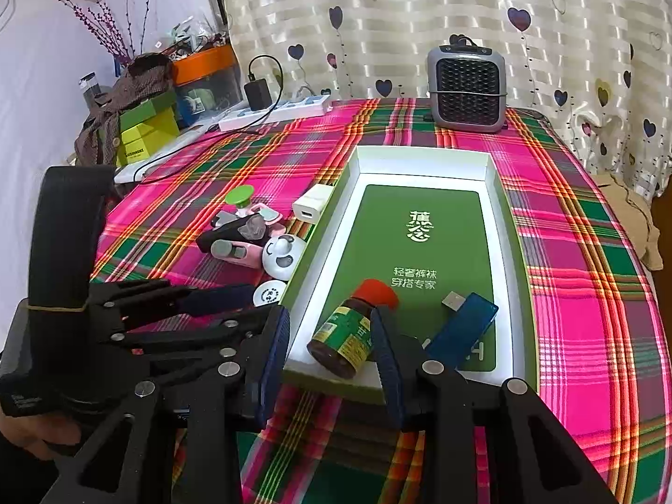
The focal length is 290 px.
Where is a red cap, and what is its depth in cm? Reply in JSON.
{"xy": [371, 291], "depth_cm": 16.5}
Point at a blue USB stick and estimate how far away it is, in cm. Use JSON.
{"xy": [472, 318], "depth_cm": 14.9}
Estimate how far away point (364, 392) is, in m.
0.127
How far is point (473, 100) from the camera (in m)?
0.336
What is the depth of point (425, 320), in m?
0.173
